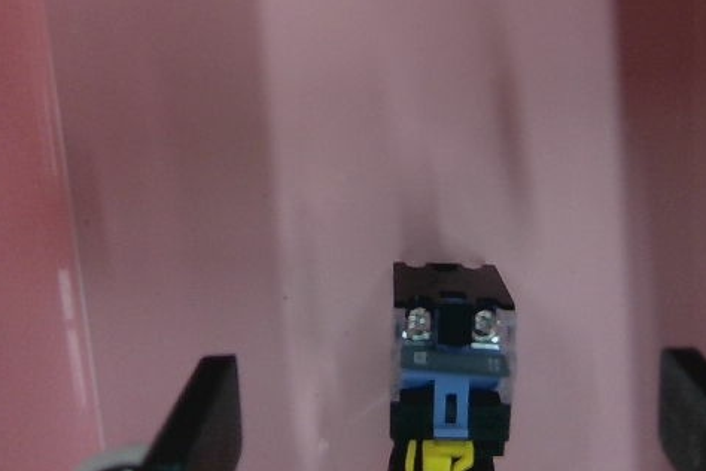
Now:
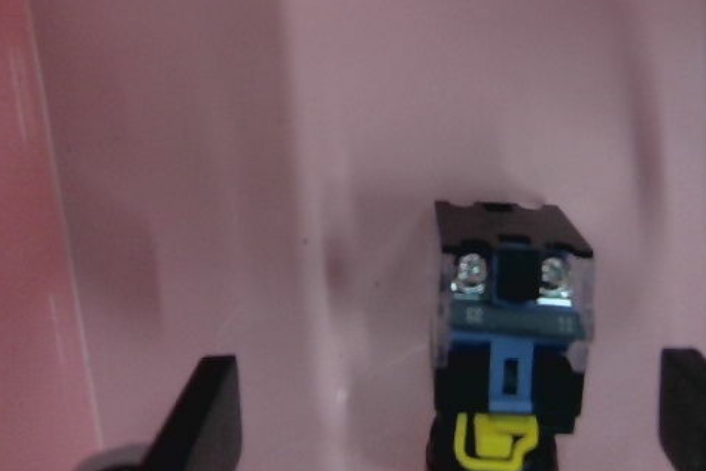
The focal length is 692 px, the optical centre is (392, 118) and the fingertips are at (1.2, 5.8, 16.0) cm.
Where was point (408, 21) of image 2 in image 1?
[371, 115]
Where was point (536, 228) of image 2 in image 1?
[472, 286]
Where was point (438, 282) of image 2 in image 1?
[394, 331]
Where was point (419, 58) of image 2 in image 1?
[379, 145]
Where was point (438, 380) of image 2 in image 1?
[392, 413]
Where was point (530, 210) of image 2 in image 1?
[471, 270]
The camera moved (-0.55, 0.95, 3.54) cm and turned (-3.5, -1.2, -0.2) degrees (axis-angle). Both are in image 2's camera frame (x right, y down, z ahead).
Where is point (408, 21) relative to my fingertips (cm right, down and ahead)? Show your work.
Same point in image 1: (371, 115)
Lens distortion: small
Without the rotation = (371, 115) rotated by (3.5, 1.2, 0.2) degrees = (386, 73)
Disparity in y = 73 − 21 = 52 px
Pixels from centre = 73 − 118 = -45 px
Depth = (focal length × move down − pixels from centre × move ahead) ÷ disparity = (692 × 0.95 − (-45) × 3.54) ÷ 52 = (657.4 − (-159.3)) ÷ 52 = 816.7 ÷ 52 = 15.7 cm
Right of the camera = (x − centre x) × depth ÷ focal length = (408 − 392) × 15.7 ÷ 692 = 0.4 cm
Down from the camera = (y − centre y) × depth ÷ focal length = (21 − 118) × 15.7 ÷ 692 = -2.2 cm
From the fingertips = (right, down, depth) − fingertips = (0.4, -2.2, 15.7) − (1.2, 5.8, 16.0) = (-0.8, -8.0, -0.3) cm
Is that point where the fingertips would close? no
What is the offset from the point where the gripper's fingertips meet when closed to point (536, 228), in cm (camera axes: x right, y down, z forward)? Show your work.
Same point in image 1: (472, 286)
Lens distortion: small
Without the rotation = (472, 286) rotated by (3.5, 1.2, 0.2) degrees = (485, 243)
Disparity in x = 485 − 536 = -51 px
Pixels from centre = 485 − 392 = 93 px
Depth = (focal length × move right − pixels from centre × move ahead) ÷ disparity = (692 × (-0.55) − 93 × 3.54) ÷ (-51) = (-380.6 − 329.22) ÷ (-51) = -709.82 ÷ (-51) = 13.9 cm
Right of the camera = (x − centre x) × depth ÷ focal length = (536 − 392) × 13.9 ÷ 692 = 2.9 cm
Down from the camera = (y − centre y) × depth ÷ focal length = (228 − 118) × 13.9 ÷ 692 = 2.2 cm
From the fingertips = (right, down, depth) − fingertips = (2.9, 2.2, 13.9) − (1.2, 5.8, 16.0) = (1.7, -3.6, -2.1) cm
Is that point where the fingertips would close? no
